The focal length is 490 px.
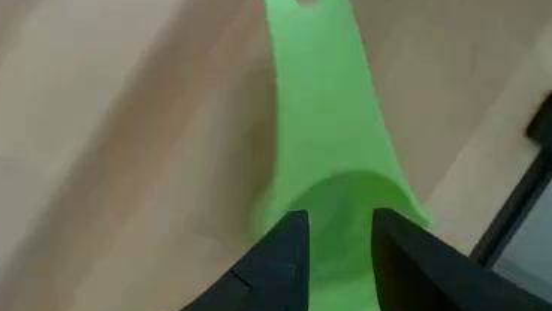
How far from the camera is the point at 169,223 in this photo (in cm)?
19.1

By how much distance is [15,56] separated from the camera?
156 millimetres

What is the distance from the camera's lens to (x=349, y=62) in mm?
161

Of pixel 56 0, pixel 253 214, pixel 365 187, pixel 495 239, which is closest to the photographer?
pixel 56 0

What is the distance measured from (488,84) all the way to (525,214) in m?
0.08

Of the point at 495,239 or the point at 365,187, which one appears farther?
the point at 495,239

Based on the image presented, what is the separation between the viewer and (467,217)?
24.4 centimetres

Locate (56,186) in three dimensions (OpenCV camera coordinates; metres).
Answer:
(-0.077, 0.011, 0.172)

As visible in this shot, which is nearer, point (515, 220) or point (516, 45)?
point (516, 45)

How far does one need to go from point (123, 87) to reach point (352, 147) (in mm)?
82

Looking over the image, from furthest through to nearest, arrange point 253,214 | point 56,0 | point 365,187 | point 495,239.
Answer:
point 495,239, point 253,214, point 365,187, point 56,0

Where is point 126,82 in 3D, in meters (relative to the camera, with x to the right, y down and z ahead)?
(-0.052, -0.025, 0.170)

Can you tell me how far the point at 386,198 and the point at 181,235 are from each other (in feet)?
0.27

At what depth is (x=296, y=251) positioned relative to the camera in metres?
0.08

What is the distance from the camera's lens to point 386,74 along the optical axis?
8.00 inches

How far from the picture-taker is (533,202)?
253 millimetres

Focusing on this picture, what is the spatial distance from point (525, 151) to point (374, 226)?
0.18 metres

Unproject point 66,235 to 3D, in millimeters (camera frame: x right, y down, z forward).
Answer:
(-76, 29, 179)

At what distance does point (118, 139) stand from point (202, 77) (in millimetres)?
37

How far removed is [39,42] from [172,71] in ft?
0.14

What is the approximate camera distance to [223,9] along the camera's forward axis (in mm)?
173

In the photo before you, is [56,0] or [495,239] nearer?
[56,0]

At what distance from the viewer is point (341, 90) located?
0.16m
